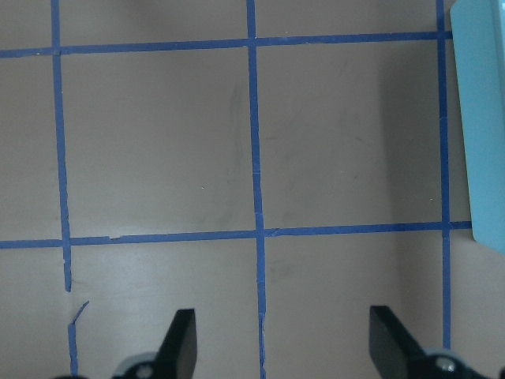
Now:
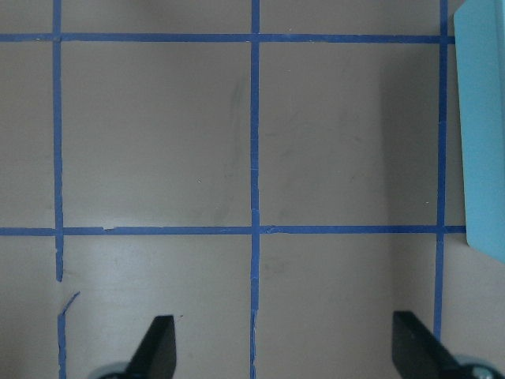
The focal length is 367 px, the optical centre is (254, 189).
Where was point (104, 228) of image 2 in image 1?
[110, 237]
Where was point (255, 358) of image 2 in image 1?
[264, 361]
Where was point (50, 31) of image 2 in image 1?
[50, 45]
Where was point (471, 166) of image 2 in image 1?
[474, 162]
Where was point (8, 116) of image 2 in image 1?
[12, 130]
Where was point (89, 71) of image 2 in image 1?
[89, 83]
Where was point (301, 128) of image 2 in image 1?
[301, 130]
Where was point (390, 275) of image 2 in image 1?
[397, 273]
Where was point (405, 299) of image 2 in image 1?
[413, 297]
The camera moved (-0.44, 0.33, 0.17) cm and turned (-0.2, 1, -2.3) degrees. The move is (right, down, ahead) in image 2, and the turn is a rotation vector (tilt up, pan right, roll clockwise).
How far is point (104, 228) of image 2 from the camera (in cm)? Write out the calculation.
In image 1: (110, 237)
Lens distortion: small
Corrected for the turn = (110, 237) rotated by (0.2, -1, 2.3) degrees = (101, 230)
Parallax in x = 101 - 104 = -3 px, too small to triangulate
Depth by eye ≈ 46.2 cm
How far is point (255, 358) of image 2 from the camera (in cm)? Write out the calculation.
In image 1: (264, 361)
Lens distortion: small
Corrected for the turn = (264, 361) rotated by (0.2, -1, 2.3) degrees = (251, 360)
Parallax in x = 251 - 255 = -4 px, too small to triangulate
Depth by eye ≈ 47.7 cm
